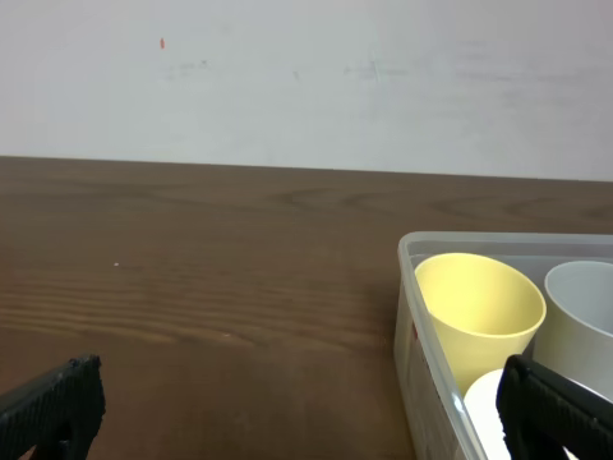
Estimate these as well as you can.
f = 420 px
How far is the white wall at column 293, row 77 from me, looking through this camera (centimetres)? 54.1
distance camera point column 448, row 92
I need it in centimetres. 54.3
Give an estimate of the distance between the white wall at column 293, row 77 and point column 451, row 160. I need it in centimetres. 25.0
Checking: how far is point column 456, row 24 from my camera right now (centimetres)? 50.1
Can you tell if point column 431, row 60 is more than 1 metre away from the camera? Nope.
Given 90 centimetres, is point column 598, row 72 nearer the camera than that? Yep.
